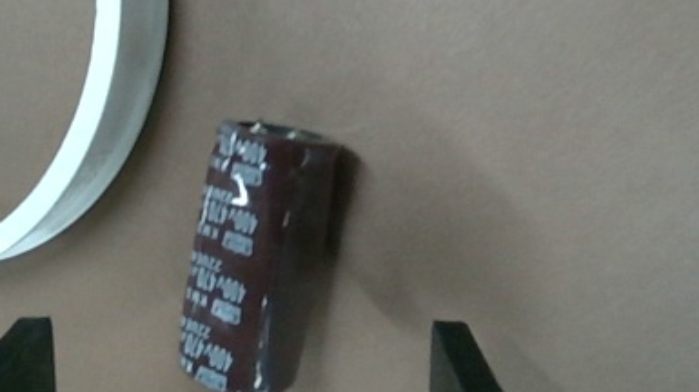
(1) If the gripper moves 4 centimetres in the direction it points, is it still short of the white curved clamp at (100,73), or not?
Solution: no
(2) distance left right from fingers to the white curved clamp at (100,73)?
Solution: left: 1.4 inches
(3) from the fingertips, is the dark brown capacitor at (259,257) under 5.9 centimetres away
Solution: yes
